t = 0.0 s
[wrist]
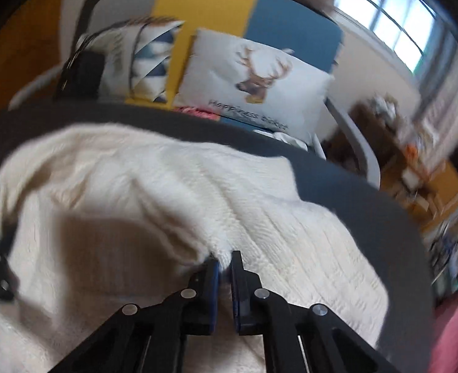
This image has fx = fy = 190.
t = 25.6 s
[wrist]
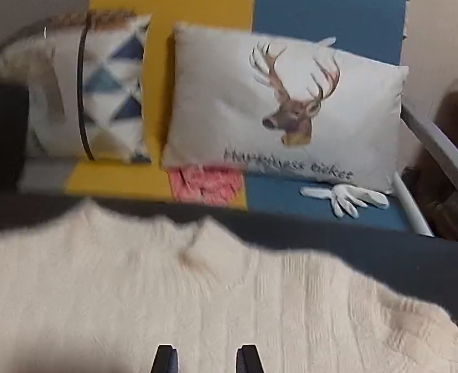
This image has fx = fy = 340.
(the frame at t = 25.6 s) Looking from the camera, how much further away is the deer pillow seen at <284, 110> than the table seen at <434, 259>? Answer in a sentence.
The distance from the camera to the deer pillow seen at <284, 110> exceeds that to the table seen at <434, 259> by 33.7 cm.
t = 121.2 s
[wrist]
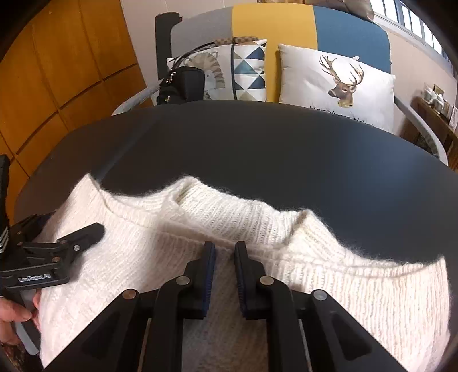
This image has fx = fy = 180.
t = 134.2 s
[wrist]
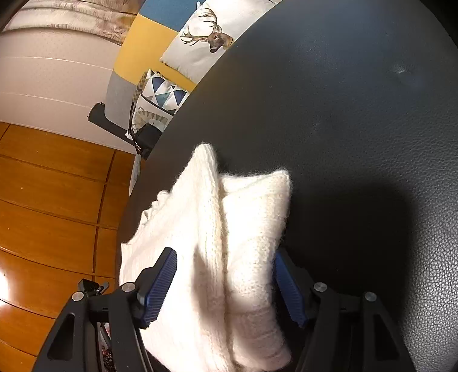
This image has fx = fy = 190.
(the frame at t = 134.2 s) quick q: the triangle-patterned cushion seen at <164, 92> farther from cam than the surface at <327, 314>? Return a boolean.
True
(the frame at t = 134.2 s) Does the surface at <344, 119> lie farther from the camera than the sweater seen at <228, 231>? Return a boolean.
False
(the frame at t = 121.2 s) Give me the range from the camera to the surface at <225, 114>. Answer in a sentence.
The scene depth at the surface at <225, 114> is 31.8 cm.
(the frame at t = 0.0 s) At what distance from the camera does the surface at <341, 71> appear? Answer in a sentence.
The distance between the camera and the surface at <341, 71> comes out to 79.3 cm.
